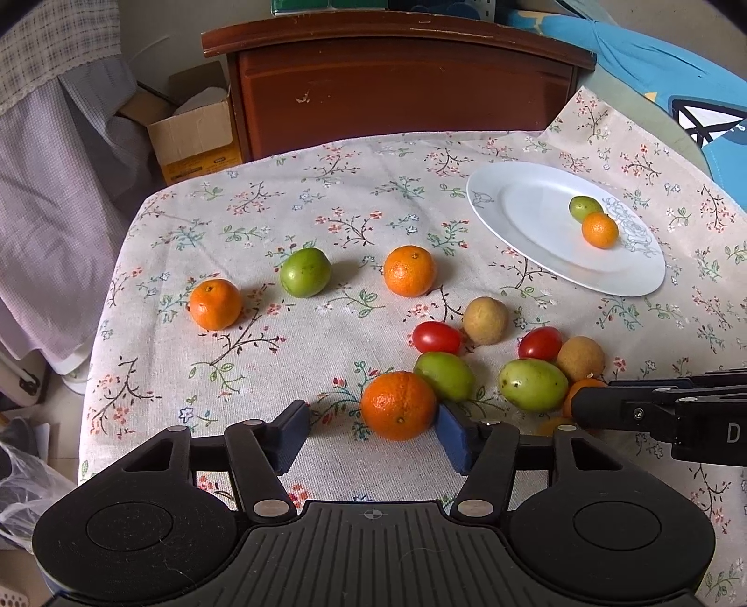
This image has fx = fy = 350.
### How broad is the green fruit at x=306, y=272? (in metres) Reply in plain English.
Probably around 0.033 m.

### How wide is the orange at x=399, y=405 where the fingers would close on it? (in metres) Reply in plain English.
Roughly 0.033 m.

### Between the orange at x=399, y=405 and the cardboard box at x=196, y=136, which is nearer the lens? Reply in plain English.
Closer: the orange

